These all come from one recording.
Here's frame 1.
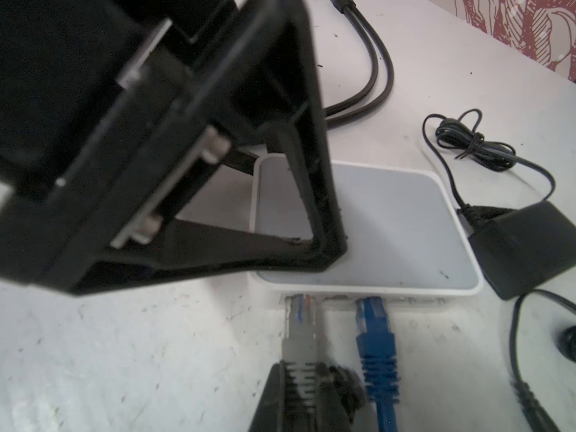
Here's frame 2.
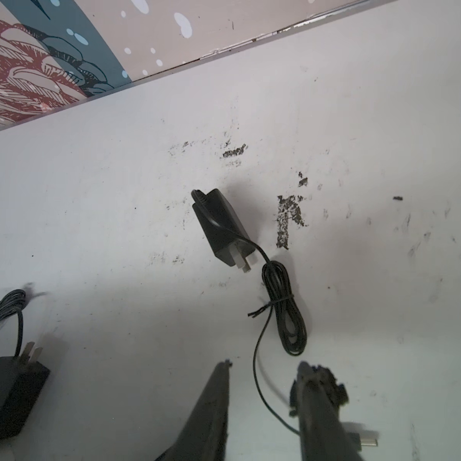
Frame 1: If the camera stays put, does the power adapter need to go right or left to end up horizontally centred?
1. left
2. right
1. left
